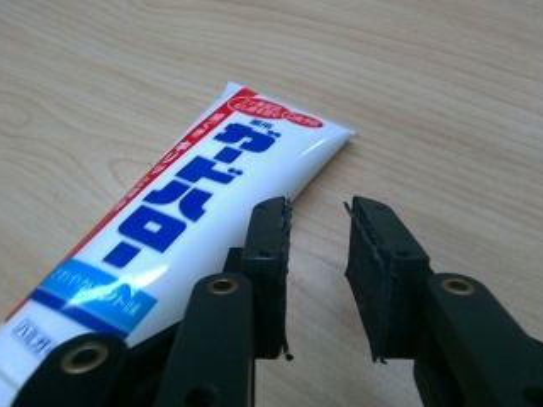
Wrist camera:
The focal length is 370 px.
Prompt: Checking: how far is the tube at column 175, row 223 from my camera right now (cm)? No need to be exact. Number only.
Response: 11

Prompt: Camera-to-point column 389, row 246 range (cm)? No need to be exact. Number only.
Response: 7

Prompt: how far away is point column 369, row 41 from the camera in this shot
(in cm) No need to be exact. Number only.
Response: 18

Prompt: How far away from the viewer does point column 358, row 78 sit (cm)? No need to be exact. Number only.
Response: 17

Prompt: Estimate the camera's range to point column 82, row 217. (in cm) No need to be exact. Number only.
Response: 15

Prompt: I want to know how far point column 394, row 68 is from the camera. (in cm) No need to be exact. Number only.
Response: 17

